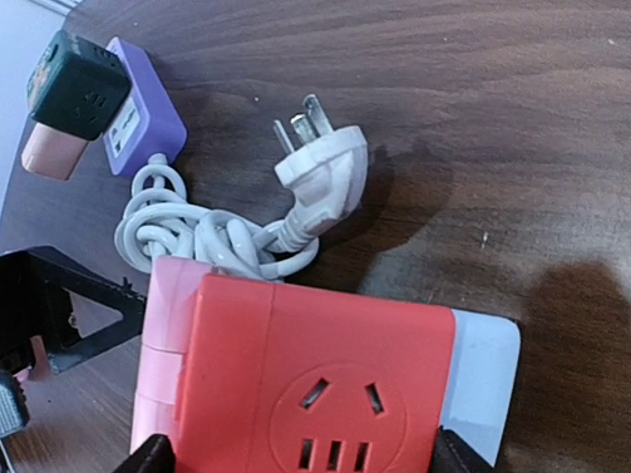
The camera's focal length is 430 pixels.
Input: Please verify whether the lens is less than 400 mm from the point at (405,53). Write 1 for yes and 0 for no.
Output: 1
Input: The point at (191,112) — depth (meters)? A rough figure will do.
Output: 0.27 m
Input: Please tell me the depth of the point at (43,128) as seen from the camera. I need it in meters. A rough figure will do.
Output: 0.25 m
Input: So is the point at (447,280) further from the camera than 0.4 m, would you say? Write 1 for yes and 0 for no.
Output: 0
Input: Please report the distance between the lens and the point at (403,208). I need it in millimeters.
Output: 167 mm
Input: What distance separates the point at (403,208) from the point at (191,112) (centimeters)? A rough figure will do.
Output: 17 cm
